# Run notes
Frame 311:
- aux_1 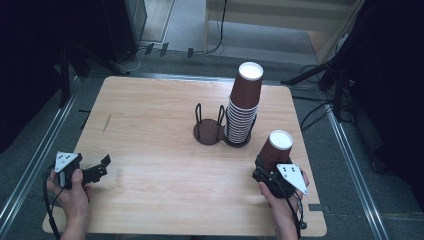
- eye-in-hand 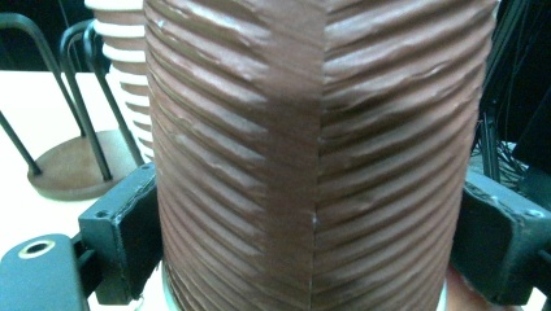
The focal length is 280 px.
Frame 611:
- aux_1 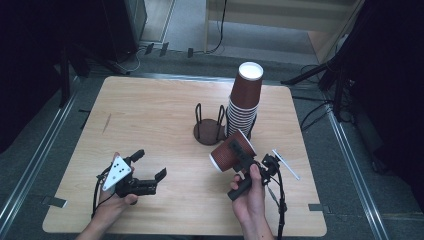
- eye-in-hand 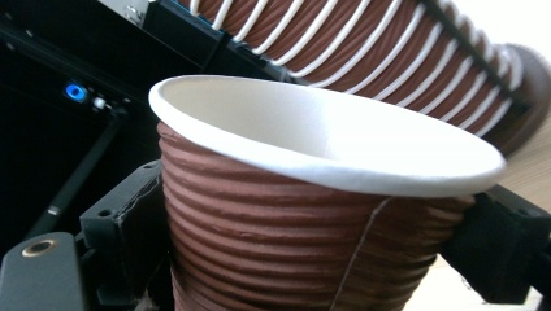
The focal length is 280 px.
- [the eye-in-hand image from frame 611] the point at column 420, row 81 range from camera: 0.155 meters
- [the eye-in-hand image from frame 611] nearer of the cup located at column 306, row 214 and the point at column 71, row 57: the cup located at column 306, row 214
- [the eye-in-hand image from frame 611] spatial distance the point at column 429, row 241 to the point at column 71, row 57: 1.591 meters
